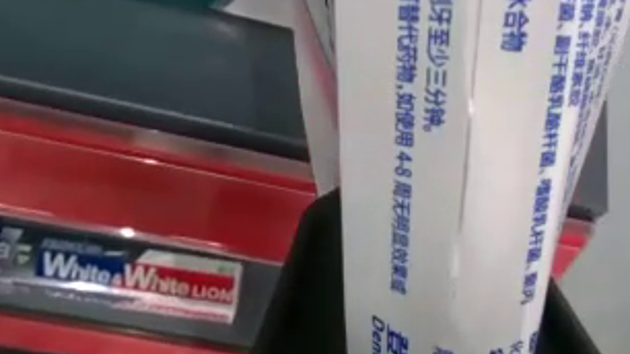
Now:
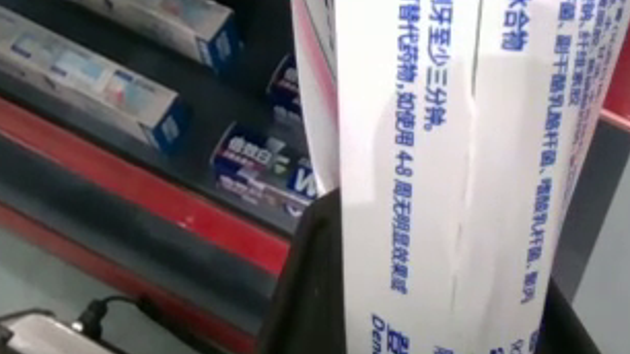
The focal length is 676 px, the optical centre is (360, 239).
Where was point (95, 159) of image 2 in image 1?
out of view
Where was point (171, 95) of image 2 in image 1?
out of view
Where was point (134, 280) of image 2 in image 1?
out of view
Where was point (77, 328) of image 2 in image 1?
out of view
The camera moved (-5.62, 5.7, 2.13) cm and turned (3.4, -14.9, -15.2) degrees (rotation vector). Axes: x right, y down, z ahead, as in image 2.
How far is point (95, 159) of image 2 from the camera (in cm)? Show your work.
In image 1: out of view, so can't triangulate
Estimated depth: about 66.1 cm
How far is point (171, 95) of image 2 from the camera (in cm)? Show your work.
In image 1: out of view, so can't triangulate
Estimated depth: about 60.3 cm
